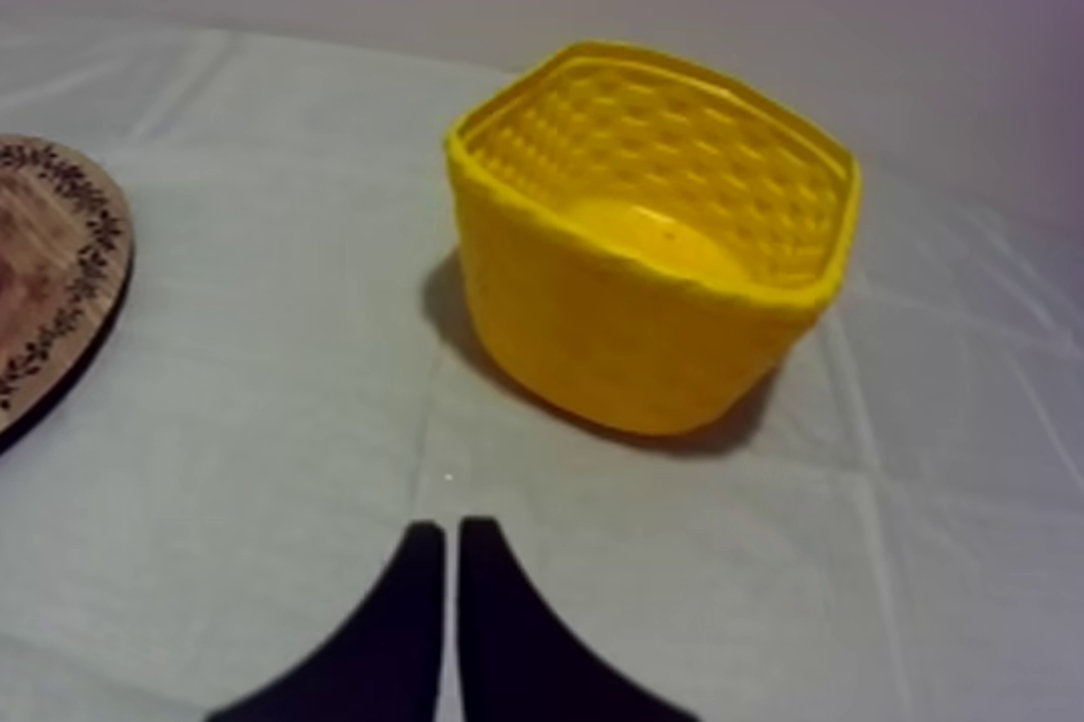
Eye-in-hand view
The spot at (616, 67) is 9cm above the table.
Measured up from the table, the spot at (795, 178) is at 7cm.
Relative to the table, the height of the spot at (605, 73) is 9cm.
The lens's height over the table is 27cm.
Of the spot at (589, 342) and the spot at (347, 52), the spot at (589, 342) is higher.
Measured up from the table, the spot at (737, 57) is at 6cm.
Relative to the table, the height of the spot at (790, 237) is 5cm.
